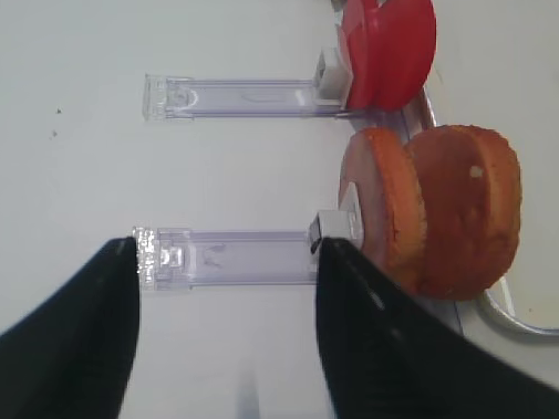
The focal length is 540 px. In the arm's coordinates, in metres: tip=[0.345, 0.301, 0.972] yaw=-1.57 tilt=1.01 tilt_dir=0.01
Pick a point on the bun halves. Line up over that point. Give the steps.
Bun halves: at (434, 208)
Where the gripper would land: (232, 417)
Offset right in the picture ≈ 0.109 m
Offset up in the picture ≈ 0.089 m
Picture right, in the arm's axes = (cos(yaw), sin(yaw)) = (cos(-1.57), sin(-1.57)) = (0.001, -1.000)
Picture up, in the arm's axes = (-sin(yaw), cos(yaw)) = (1.000, 0.001)
Move = offset right × picture right + offset up × picture up = 0.109 × (0.001, -1.000) + 0.089 × (1.000, 0.001) = (0.089, -0.109) m
New position = tip + move = (0.345, 0.301) + (0.089, -0.109) = (0.434, 0.192) m
Distance to move = √(0.089² + (-0.109)²) = 0.141 m
Lined up to begin with (within 0.02 m)? 0.141 ≥ 0.02, so no
